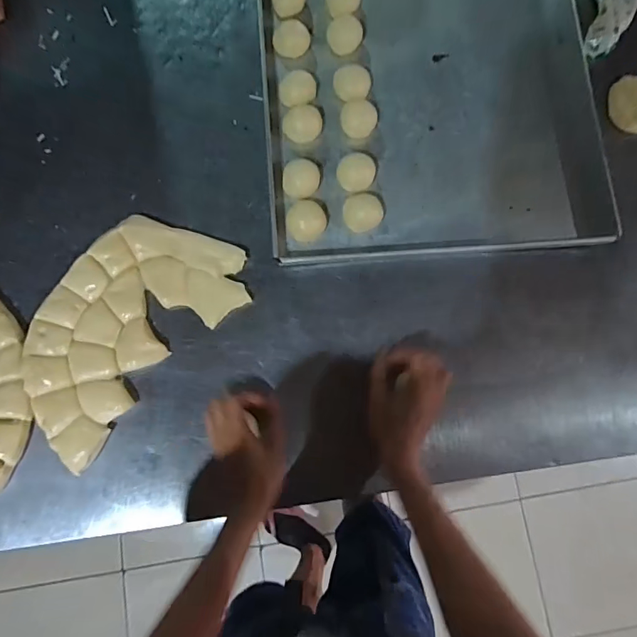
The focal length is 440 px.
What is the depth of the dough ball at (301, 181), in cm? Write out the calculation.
Edge pixels: (301, 158), (301, 199)
Real size ≈ 5.5 cm
Size in pixels = 199 − 158 = 41 px
Depth = focal length × real size / size in pixels = 440 × 5.5 / 41 = 59.0 cm
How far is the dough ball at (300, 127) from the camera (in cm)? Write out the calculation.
Edge pixels: (282, 124), (323, 124)
Real size ≈ 5.6 cm
Size in pixels = 323 − 282 = 41 px
Depth = focal length × real size / size in pixels = 440 × 5.6 / 41 = 60.1 cm
